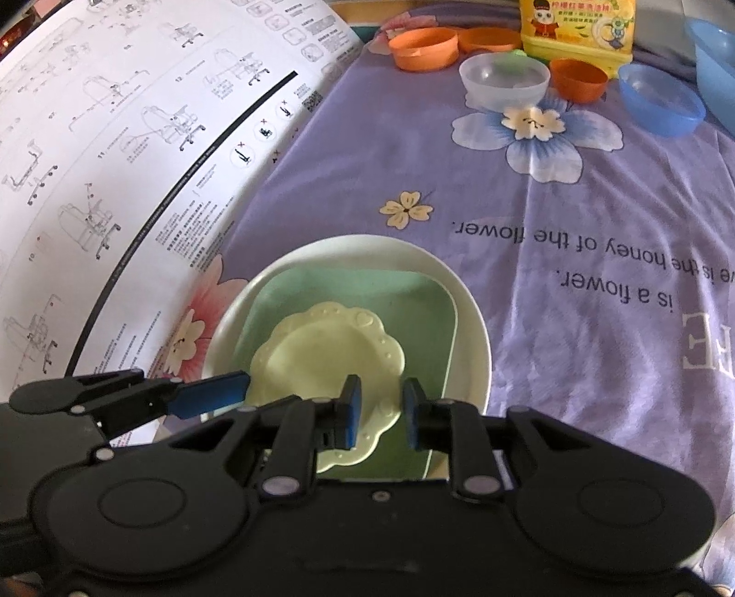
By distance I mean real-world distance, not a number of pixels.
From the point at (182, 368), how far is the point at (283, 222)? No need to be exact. About 16 centimetres.
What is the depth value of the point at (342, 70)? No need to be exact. About 46 centimetres.
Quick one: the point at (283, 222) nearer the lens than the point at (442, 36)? Yes.
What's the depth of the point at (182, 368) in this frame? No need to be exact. About 25 centimetres.
